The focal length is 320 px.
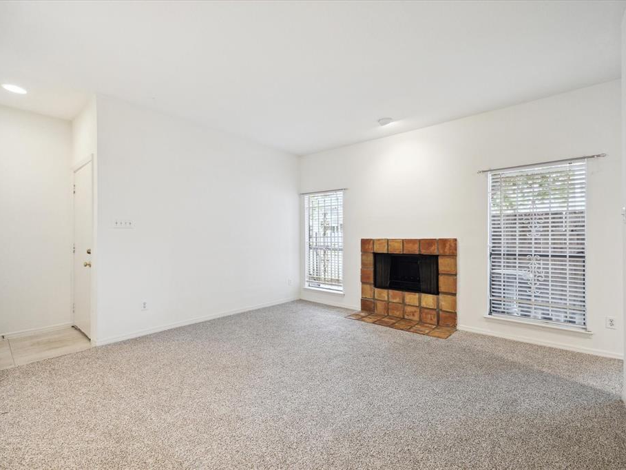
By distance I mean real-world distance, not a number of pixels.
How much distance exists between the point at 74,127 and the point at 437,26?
14.3 feet

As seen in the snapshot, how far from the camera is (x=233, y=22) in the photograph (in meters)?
2.25

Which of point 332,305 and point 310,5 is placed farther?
point 332,305

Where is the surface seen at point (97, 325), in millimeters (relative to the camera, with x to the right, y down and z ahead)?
(-2319, 972, 3363)

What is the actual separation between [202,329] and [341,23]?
356 centimetres

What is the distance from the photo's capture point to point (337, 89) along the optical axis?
3.30 m

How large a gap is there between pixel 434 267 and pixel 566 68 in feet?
8.17

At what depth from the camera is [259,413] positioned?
2100mm

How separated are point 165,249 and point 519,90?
14.4 feet

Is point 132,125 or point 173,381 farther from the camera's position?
point 132,125

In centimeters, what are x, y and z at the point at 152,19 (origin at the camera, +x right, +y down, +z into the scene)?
(-113, -151, 220)

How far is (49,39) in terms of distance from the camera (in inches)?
94.9

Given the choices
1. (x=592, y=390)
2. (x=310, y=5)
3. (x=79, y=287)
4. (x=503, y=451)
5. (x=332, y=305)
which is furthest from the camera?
(x=332, y=305)

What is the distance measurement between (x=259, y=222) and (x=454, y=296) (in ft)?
10.0

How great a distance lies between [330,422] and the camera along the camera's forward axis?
201 centimetres

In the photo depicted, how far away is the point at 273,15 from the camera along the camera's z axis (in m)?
2.18

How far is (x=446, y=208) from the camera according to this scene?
4.19 m

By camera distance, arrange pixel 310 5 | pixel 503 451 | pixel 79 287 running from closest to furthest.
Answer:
pixel 503 451, pixel 310 5, pixel 79 287

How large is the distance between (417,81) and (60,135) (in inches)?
175

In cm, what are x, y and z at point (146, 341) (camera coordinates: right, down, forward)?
(-187, 119, 352)

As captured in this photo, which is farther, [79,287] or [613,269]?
[79,287]

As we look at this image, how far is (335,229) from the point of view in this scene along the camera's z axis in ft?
17.8

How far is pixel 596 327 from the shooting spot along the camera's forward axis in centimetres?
321
